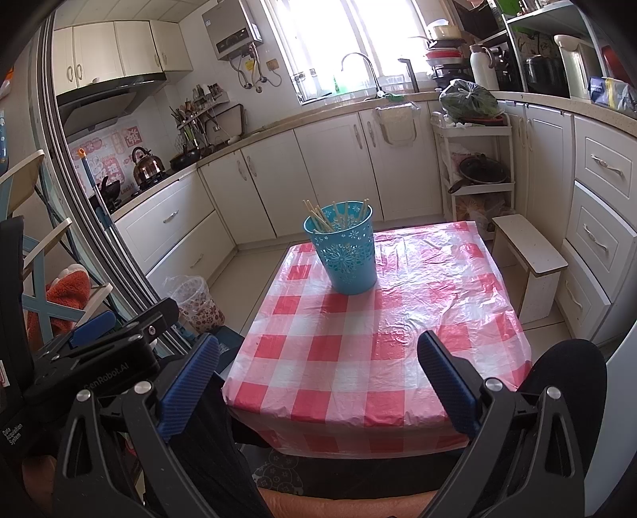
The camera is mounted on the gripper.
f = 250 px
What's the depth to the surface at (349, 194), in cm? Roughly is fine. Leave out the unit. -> 139
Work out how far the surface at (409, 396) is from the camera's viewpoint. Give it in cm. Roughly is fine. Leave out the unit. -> 29
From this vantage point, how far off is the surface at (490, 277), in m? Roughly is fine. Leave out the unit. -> 0.41
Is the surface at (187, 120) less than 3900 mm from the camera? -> Yes
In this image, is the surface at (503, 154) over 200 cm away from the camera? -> No
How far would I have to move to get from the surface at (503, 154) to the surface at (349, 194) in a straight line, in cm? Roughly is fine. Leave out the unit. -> 93
